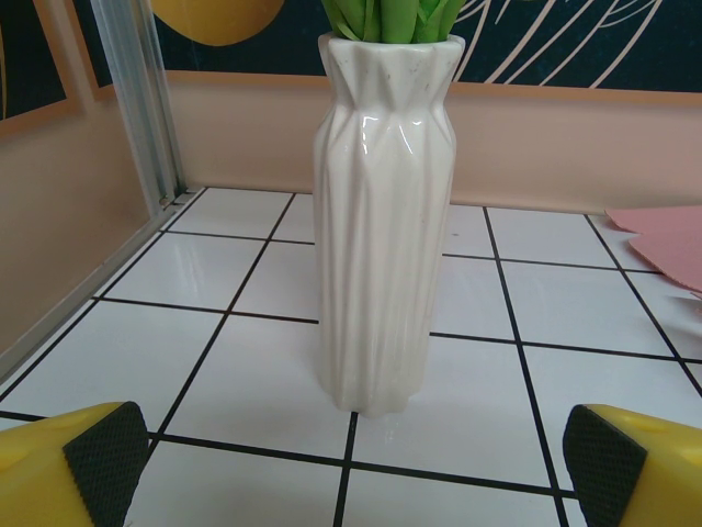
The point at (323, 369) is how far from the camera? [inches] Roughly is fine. 10 in
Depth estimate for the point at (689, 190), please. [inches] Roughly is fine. 17 in
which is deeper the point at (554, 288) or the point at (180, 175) the point at (180, 175)
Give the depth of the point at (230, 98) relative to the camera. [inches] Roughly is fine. 18 in
